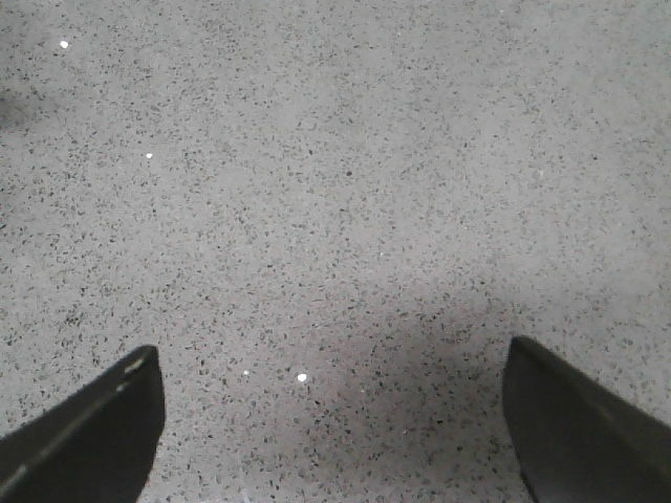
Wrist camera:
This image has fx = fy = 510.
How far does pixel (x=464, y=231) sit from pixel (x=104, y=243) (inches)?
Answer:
Approximately 7.9 inches.
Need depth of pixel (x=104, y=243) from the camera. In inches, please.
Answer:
I'd say 11.2 inches.
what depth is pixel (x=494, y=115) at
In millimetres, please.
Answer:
I'd estimate 324 millimetres.
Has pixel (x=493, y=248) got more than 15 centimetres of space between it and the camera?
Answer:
Yes.
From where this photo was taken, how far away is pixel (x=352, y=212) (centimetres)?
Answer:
Looks like 29.6 centimetres.
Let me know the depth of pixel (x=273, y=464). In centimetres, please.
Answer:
Its depth is about 24.6 centimetres.
